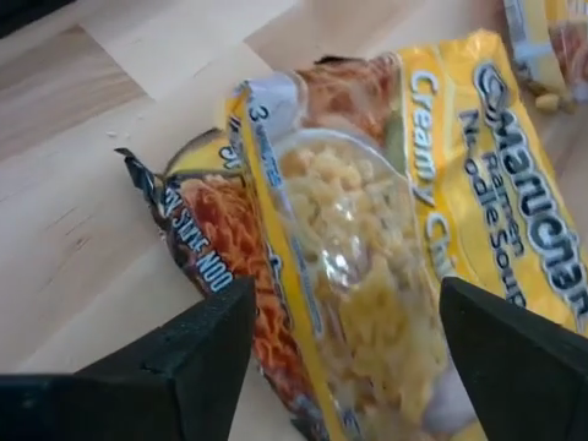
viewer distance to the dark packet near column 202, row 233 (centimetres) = 12.6
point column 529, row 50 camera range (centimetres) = 23.1
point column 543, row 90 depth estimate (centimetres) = 24.1
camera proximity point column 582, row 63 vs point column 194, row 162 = point column 194, row 162
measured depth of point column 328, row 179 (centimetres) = 10.3
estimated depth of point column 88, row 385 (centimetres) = 4.1
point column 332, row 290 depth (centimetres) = 10.0
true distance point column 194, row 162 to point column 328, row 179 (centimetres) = 5.5
